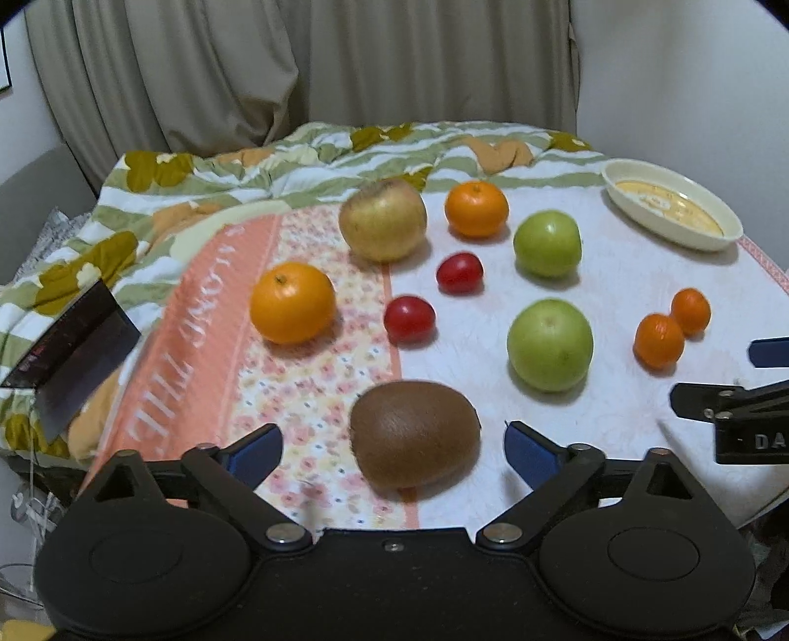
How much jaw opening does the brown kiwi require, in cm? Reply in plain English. Width-wise, the brown kiwi comes in at 6.1 centimeters.
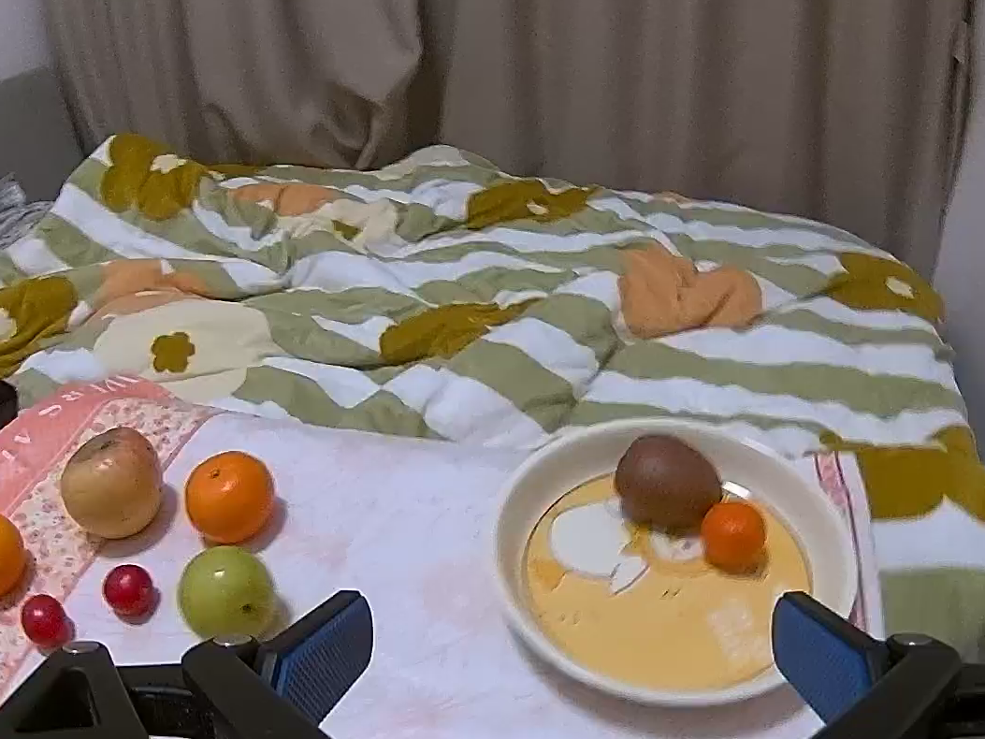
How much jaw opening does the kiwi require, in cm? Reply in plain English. Width-wise, the kiwi comes in at 5.8 centimeters.
